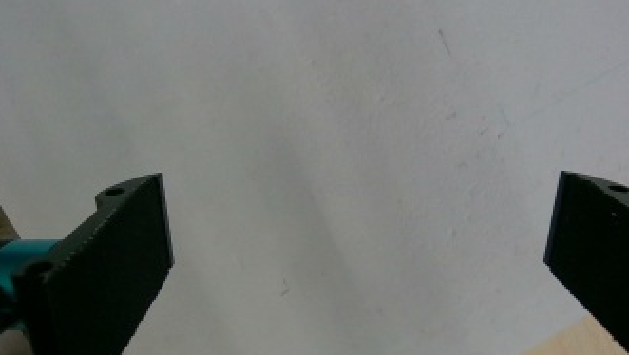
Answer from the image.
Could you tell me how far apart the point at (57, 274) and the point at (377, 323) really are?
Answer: approx 19.1 cm
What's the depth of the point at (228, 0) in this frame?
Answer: It's roughly 20.2 cm from the lens.
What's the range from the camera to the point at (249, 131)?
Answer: Somewhere near 20.9 cm.
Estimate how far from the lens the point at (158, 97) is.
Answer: Maybe 20.2 cm.
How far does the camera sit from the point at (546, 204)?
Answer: The point at (546, 204) sits about 23.3 cm away.
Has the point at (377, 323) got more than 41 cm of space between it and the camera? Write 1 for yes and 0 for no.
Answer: 0
